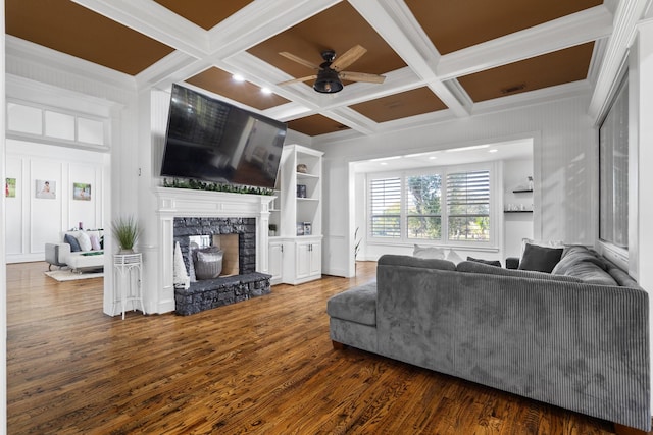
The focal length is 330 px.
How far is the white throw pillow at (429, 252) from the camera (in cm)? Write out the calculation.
Edge pixels: (413, 250), (445, 255)
Physical size ≈ 36.7 cm
Size in the image = √((445 − 413)² + (255 − 250)²) = 32 px
Distance from the camera = focal length × physical size / size in the image = 330 × 36.7 / 32 = 378.5 cm
